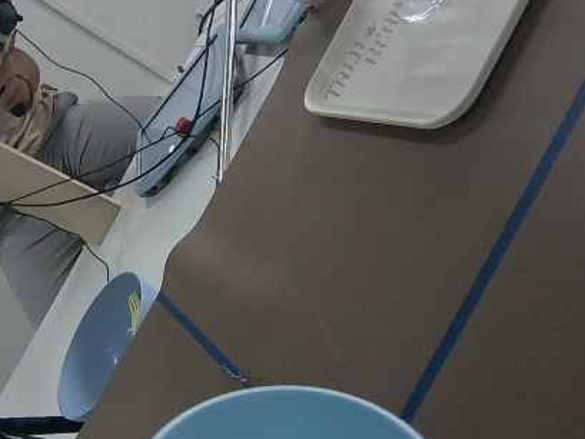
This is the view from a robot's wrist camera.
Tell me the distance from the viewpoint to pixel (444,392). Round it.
I'd estimate 39 centimeters.

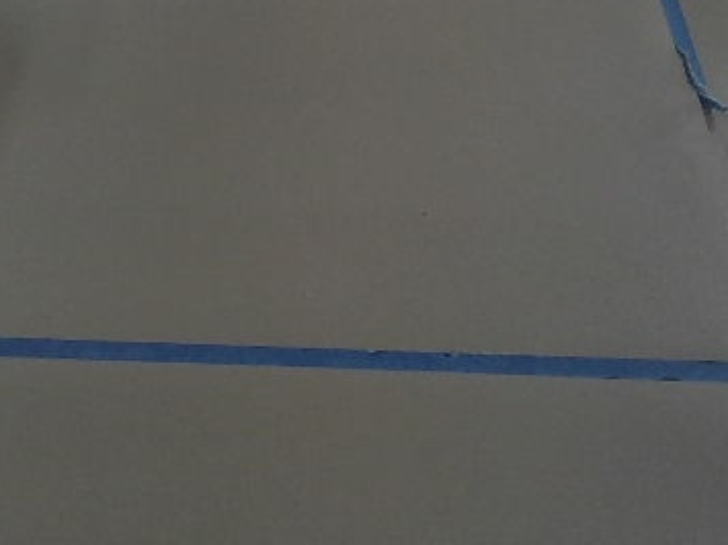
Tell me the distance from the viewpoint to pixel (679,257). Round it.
I'd estimate 43 centimeters.

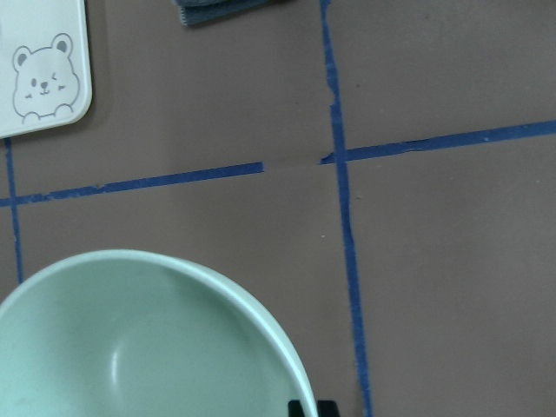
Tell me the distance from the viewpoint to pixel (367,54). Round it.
I'd estimate 34 centimeters.

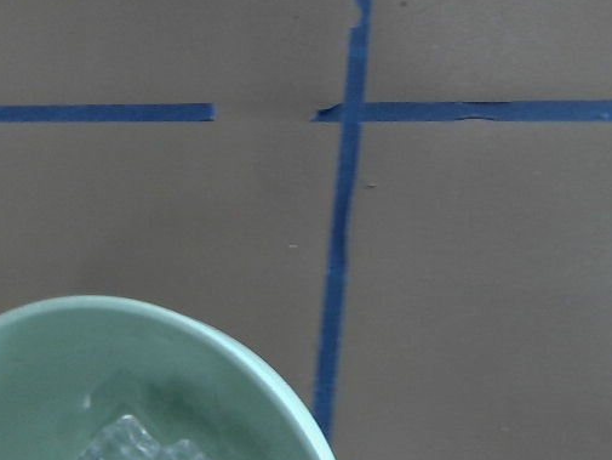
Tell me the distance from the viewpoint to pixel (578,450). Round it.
I'd estimate 23 centimeters.

